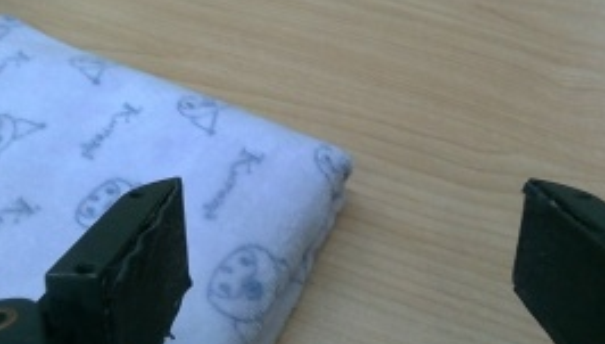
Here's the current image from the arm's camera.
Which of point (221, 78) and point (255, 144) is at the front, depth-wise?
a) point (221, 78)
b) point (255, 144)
b)
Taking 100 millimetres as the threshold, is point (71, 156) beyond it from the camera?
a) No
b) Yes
b)
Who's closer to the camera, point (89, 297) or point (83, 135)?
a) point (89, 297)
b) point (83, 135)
a)
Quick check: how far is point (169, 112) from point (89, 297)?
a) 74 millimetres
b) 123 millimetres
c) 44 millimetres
b)
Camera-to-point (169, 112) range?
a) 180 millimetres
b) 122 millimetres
a)
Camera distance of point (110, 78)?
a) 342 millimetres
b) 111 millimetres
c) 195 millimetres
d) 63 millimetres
c)
